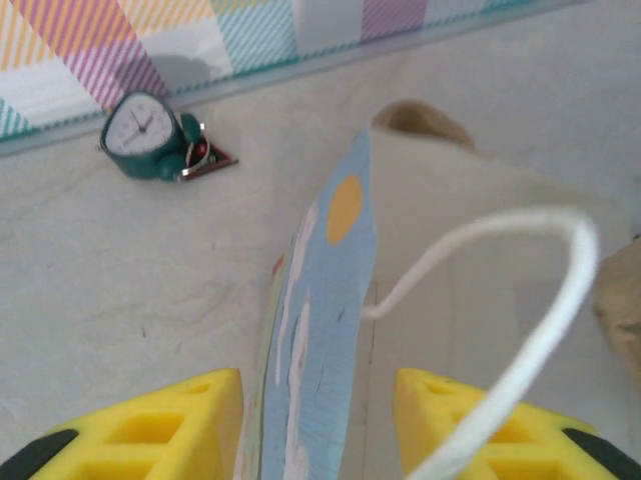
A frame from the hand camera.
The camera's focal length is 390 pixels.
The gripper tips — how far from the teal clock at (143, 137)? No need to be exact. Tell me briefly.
From the fingertips, the distance to the teal clock at (143, 137) comes to 40 centimeters.

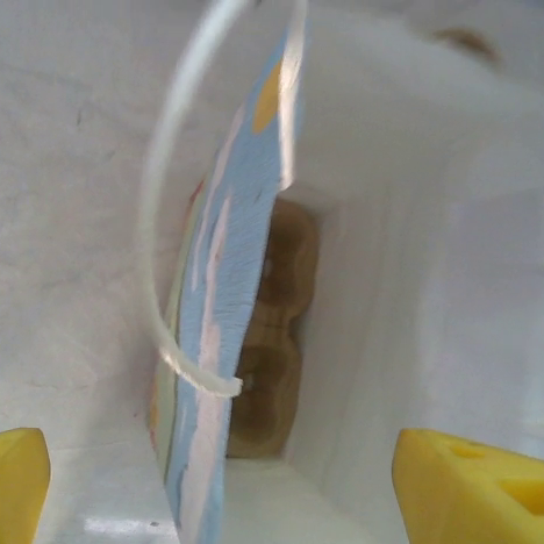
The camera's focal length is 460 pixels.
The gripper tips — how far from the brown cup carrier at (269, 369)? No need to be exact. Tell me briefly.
From the fingertips, the distance to the brown cup carrier at (269, 369) comes to 30 centimeters.

